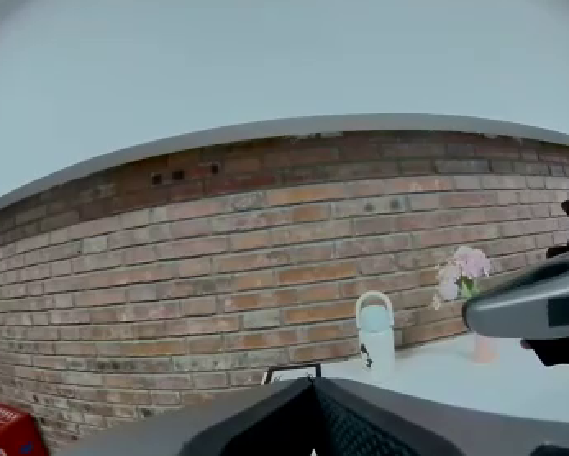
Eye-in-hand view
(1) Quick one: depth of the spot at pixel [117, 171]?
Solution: About 30.5 in
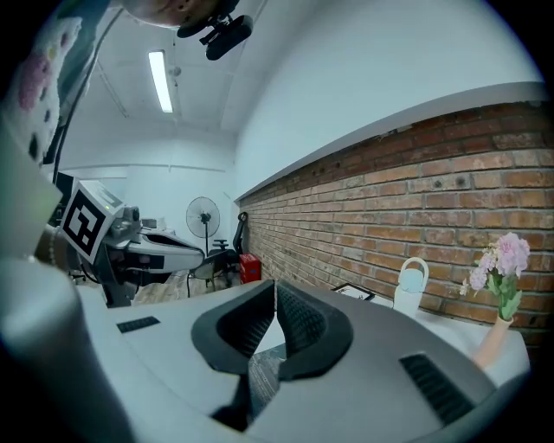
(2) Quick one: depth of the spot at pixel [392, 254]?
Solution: About 16.0 in
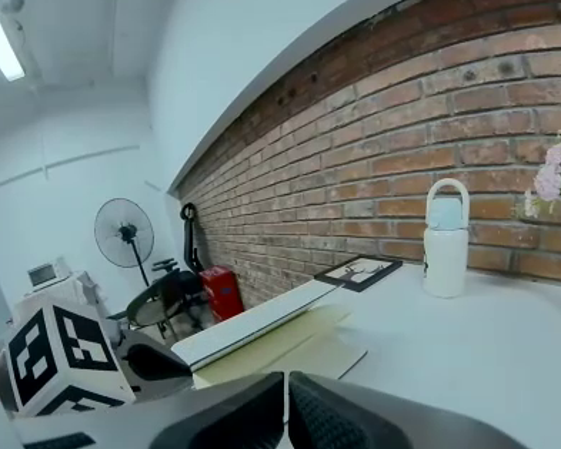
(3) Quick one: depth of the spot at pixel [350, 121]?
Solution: About 24.6 in
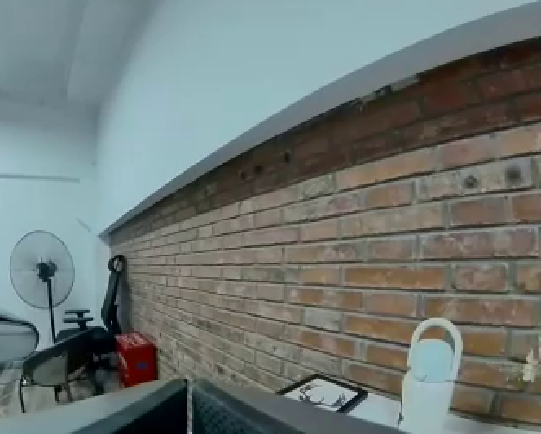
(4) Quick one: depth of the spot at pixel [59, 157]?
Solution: About 87.9 in
